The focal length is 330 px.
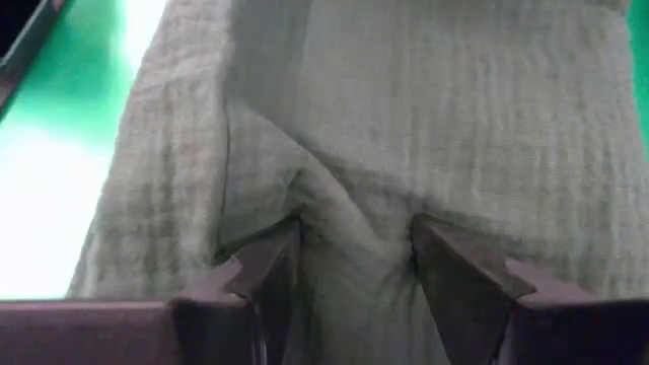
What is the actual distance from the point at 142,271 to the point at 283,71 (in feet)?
0.268

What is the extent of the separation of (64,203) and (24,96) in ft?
0.175

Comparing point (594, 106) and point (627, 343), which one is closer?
point (627, 343)

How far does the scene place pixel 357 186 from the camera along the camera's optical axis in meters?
0.109

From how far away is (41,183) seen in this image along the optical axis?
126 millimetres

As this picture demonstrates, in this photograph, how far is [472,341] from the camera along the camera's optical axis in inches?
2.85

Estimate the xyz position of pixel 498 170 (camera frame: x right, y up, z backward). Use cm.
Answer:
(5.9, 0.4, -11.1)

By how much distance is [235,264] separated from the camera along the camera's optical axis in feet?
0.232

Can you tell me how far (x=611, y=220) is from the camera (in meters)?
0.106

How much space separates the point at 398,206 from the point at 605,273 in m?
0.068

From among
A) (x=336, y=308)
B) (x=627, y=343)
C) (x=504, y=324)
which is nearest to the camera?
(x=627, y=343)

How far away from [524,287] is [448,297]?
0.024 m

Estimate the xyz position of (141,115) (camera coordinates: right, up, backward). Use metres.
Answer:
(-0.060, 0.022, -0.107)

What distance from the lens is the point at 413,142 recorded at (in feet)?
0.377

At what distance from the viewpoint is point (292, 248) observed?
0.285 feet

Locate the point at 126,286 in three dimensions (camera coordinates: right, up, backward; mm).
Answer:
(-56, -29, -92)

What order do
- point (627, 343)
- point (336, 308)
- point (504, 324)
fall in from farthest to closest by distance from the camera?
point (336, 308) → point (504, 324) → point (627, 343)

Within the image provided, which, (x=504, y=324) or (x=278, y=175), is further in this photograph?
(x=278, y=175)

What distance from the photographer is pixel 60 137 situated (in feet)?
0.432

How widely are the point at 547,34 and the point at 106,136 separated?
183mm

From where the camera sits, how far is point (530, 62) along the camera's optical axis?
127 mm

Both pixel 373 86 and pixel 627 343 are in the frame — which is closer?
pixel 627 343

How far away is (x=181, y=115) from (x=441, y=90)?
92 mm
